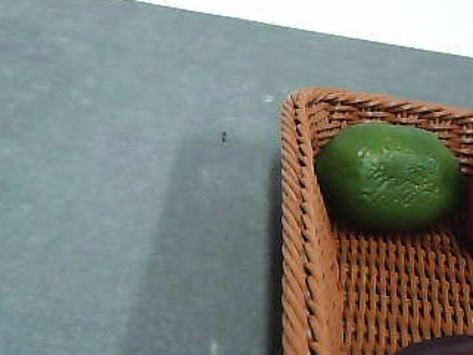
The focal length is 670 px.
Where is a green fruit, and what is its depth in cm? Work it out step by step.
Position in the image: (388, 176)
Opposite edges: (389, 124), (389, 229)
Size in pixels = 229 − 124 = 105 px
True size ≈ 5.5 cm
Depth = focal length × true size ÷ size in pixels = 670 × 5.5 ÷ 105 = 35.1 cm
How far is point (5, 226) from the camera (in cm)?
34.7
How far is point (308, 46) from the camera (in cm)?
67.9
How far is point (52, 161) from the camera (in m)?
0.409
